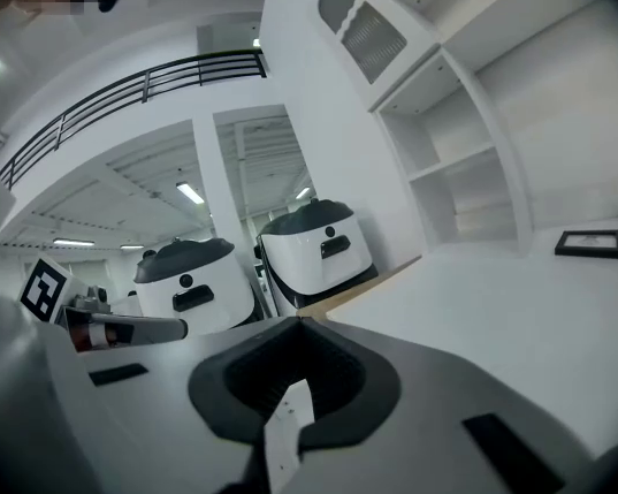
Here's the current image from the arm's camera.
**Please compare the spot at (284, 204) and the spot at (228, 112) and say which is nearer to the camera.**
The spot at (228, 112).

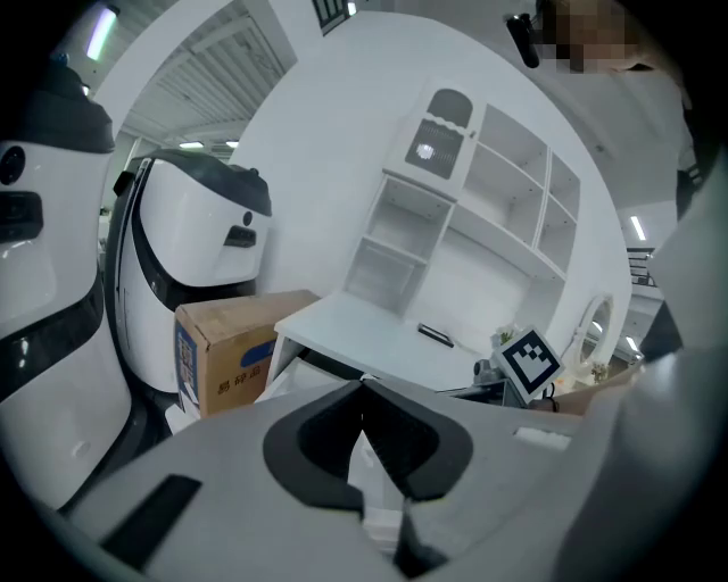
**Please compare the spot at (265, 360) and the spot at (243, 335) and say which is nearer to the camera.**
The spot at (243, 335).

